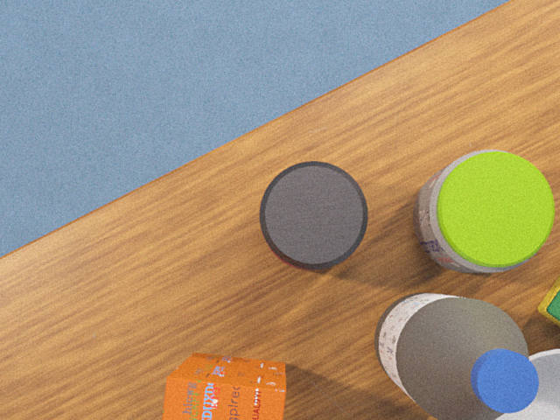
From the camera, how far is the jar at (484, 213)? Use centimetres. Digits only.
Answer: 69.2
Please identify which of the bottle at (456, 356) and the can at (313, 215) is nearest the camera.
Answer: bottle
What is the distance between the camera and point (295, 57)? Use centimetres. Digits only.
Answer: 167.2
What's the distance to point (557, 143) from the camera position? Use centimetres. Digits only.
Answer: 81.2
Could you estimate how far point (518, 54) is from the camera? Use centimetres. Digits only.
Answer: 81.7
